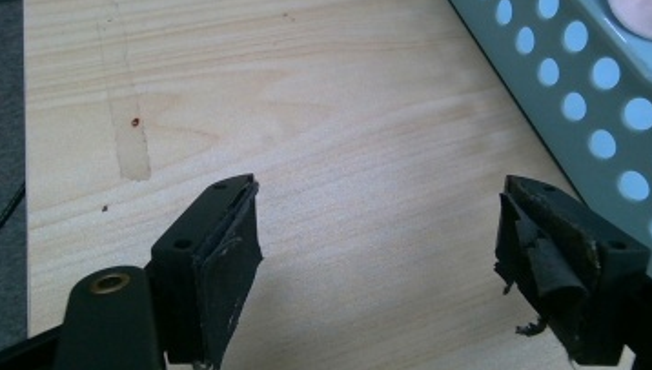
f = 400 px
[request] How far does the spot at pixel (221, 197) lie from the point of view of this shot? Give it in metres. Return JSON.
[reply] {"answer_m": 0.086}
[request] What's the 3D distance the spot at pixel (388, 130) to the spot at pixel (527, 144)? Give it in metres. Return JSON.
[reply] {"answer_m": 0.055}
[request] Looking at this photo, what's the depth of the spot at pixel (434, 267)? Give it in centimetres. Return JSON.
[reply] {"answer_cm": 12.8}
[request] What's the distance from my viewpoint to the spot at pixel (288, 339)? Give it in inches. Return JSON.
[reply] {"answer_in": 4.6}
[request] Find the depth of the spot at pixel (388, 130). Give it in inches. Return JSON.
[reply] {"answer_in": 5.9}
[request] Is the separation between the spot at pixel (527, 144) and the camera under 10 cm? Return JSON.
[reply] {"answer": false}
